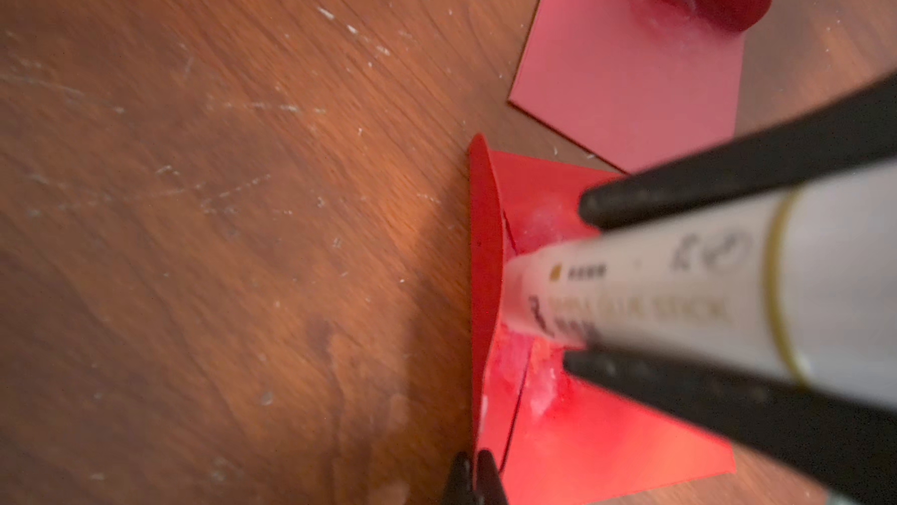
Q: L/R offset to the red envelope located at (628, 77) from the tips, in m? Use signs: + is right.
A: +0.066
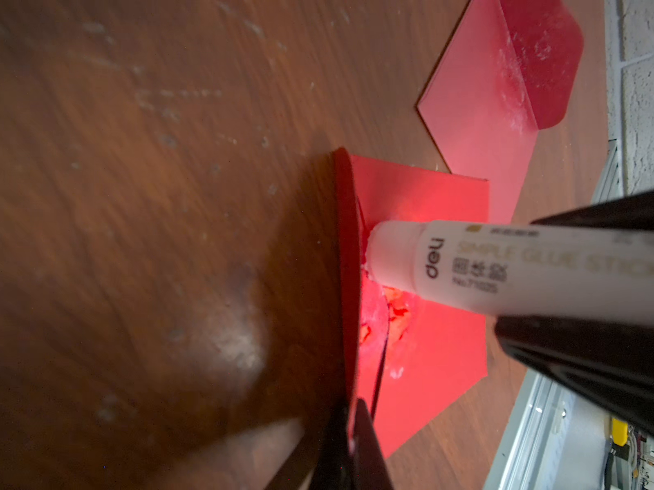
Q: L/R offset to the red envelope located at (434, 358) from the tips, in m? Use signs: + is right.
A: +0.039
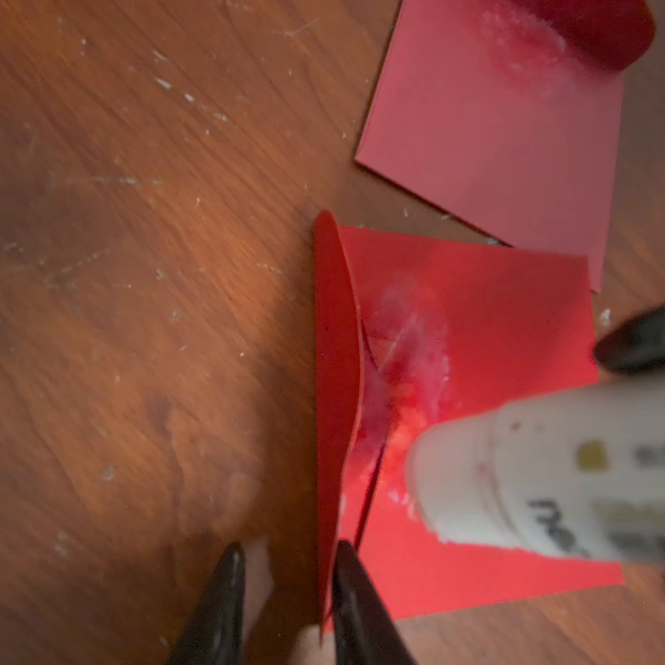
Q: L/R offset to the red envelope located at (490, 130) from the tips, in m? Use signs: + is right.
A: +0.078
